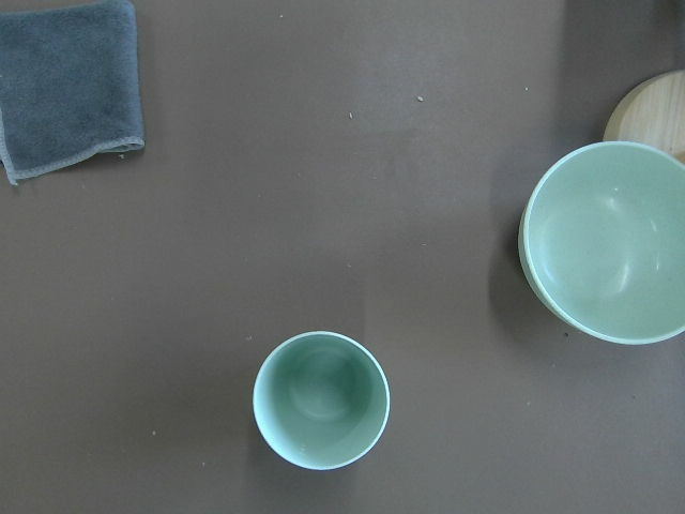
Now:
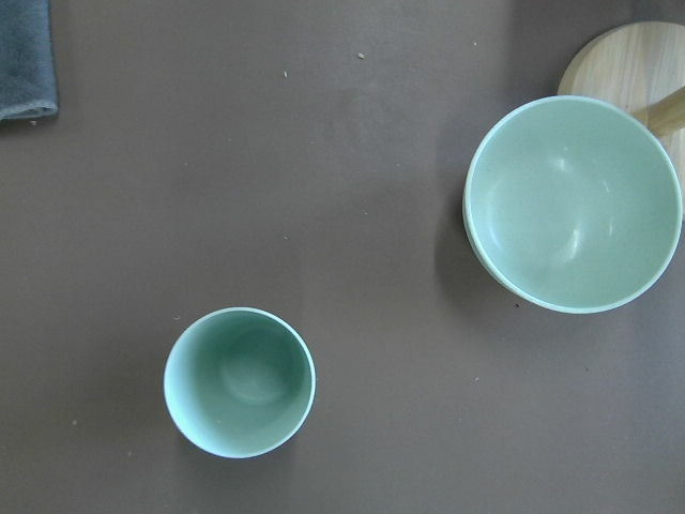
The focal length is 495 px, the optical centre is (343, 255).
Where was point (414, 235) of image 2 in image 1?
[469, 265]
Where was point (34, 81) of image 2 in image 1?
[126, 120]
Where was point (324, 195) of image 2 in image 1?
[386, 227]
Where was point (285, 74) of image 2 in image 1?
[350, 115]
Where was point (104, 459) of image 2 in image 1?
[179, 469]
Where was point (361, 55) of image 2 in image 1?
[420, 98]
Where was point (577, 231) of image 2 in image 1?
[625, 266]
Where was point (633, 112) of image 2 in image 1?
[676, 155]
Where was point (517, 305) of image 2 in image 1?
[567, 334]
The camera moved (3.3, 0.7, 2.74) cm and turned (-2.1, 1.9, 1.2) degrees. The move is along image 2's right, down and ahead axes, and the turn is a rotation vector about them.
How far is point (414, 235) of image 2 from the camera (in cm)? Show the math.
Match in image 1: (469, 265)
Lens distortion: small
Corrected for the turn = (469, 265) rotated by (2.1, -1.9, -1.2) degrees = (452, 244)
Shift in x = 452 − 414 = 38 px
Pixels from centre = 452 − 343 = 109 px
Depth = (focal length × move right − pixels from centre × move ahead) / shift = (495 × 3.3 − 109 × 2.74) / 38 = (1633.5 − 298.66) / 38 = 1334.84 / 38 = 35.1 cm
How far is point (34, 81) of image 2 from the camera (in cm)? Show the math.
Match in image 1: (126, 120)
Lens distortion: small
Corrected for the turn = (126, 120) rotated by (2.1, -1.9, -1.2) degrees = (101, 103)
Shift in x = 101 − 34 = 67 px
Pixels from centre = 101 − 343 = -242 px
Depth = (focal length × move right − pixels from centre × move ahead) / shift = (495 × 3.3 − (-242) × 2.74) / 67 = (1633.5 − (-663.08)) / 67 = 2296.58 / 67 = 34.3 cm
